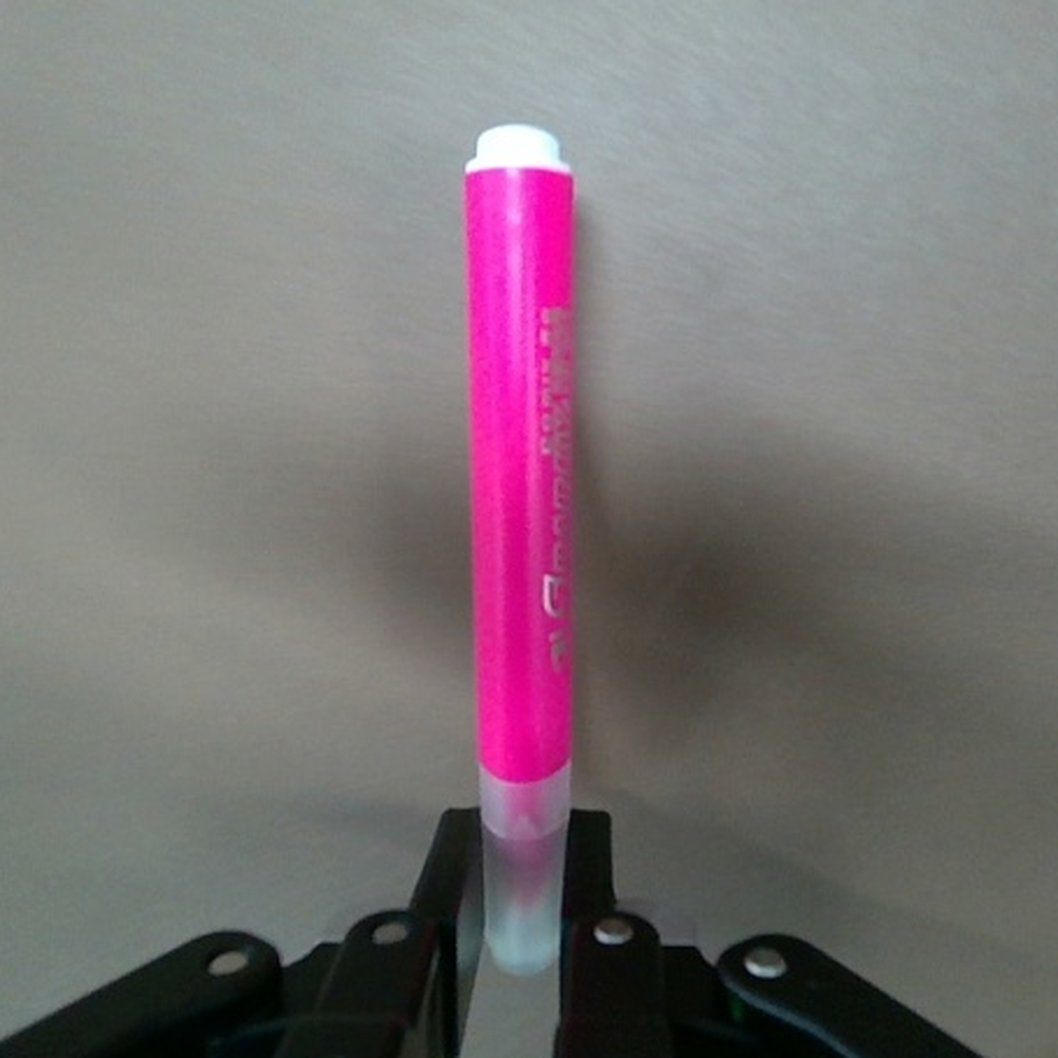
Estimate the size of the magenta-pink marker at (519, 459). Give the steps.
Real span ~ 12.8 cm
Opposite edges: (519, 126), (519, 970)
Span in pixels = 970 - 126 = 844 px
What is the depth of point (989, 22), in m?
0.136
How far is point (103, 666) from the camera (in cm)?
17.0
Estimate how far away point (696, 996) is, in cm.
11.2
